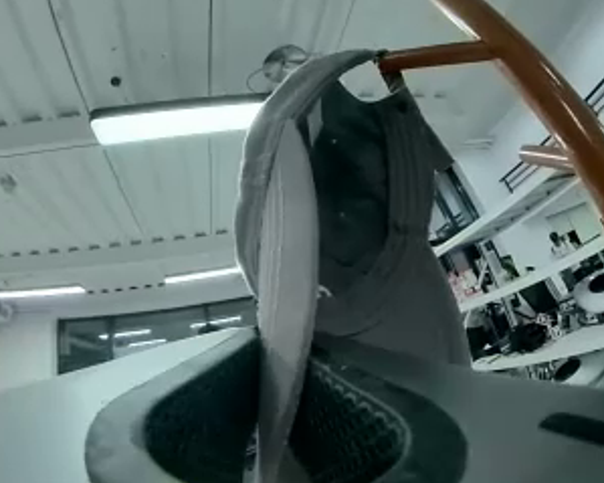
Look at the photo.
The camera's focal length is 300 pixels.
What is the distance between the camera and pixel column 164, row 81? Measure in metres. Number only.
1.40
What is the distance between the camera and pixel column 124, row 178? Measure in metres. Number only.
2.05
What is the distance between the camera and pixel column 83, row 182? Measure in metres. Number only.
1.93
